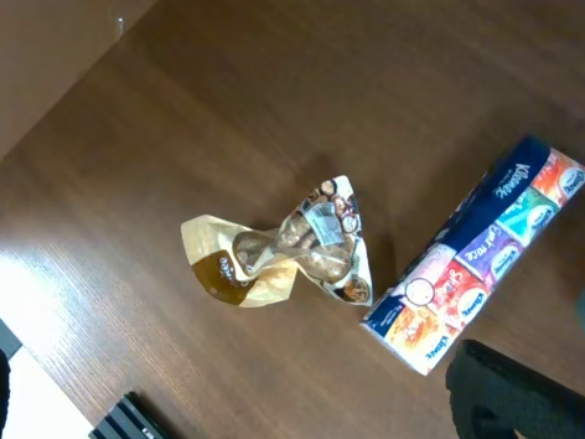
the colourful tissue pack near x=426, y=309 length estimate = 26 cm
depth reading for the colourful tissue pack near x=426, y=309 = 39 cm
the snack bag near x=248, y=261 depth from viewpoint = 44 cm
